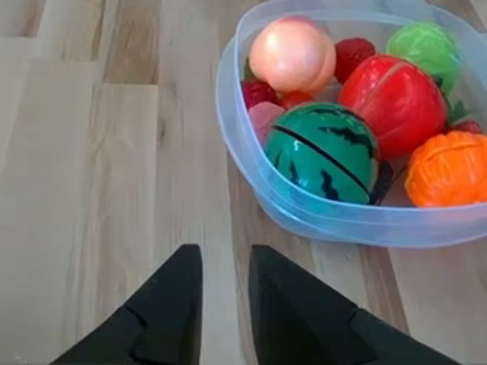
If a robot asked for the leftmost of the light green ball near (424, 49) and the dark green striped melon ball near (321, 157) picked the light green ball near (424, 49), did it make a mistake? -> yes
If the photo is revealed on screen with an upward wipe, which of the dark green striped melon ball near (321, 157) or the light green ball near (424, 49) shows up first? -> the dark green striped melon ball
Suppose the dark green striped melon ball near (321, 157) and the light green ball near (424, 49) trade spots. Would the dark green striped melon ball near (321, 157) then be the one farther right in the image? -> yes
